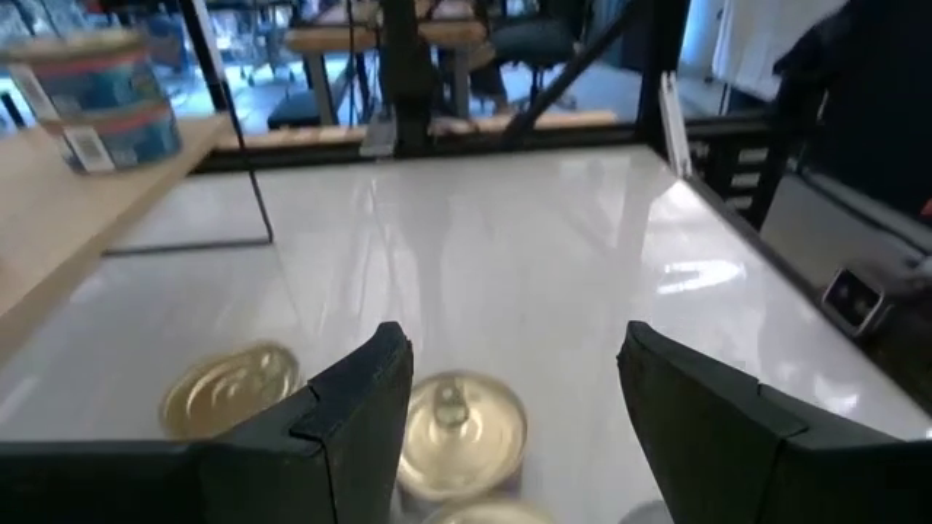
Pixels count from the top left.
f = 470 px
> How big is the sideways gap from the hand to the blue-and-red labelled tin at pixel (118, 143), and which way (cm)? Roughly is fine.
left 26 cm
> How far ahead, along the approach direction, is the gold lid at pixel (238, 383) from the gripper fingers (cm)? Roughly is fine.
around 17 cm
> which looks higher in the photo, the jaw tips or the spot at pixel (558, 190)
the spot at pixel (558, 190)
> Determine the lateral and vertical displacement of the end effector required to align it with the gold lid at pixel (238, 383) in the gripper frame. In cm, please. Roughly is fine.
left 17 cm, then down 12 cm
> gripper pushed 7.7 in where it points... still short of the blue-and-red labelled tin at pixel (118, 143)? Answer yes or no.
yes
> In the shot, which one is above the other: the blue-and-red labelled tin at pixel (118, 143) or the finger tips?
the blue-and-red labelled tin at pixel (118, 143)
